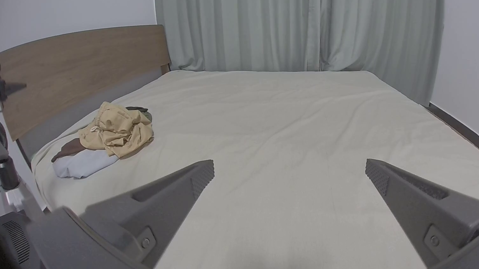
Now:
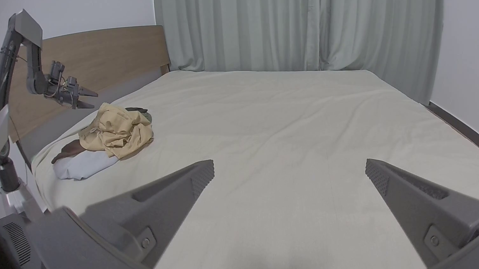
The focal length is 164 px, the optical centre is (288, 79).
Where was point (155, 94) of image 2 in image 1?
[155, 94]
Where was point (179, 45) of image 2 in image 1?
[180, 45]
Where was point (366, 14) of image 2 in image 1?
[366, 15]
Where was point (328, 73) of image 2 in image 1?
[328, 74]
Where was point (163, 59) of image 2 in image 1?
[163, 58]
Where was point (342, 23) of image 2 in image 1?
[343, 24]
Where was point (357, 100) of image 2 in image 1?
[357, 101]
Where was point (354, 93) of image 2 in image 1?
[354, 94]
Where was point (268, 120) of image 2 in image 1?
[268, 120]
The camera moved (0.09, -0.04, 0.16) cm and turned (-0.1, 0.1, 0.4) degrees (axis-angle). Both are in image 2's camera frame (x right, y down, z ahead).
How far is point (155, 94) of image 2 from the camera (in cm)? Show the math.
Match in image 1: (155, 94)
Lens distortion: too large to triangulate
Depth by eye ~ 90.4 cm
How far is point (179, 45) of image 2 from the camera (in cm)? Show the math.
Match in image 1: (180, 45)
Lens distortion: too large to triangulate
Depth by eye ~ 137.9 cm
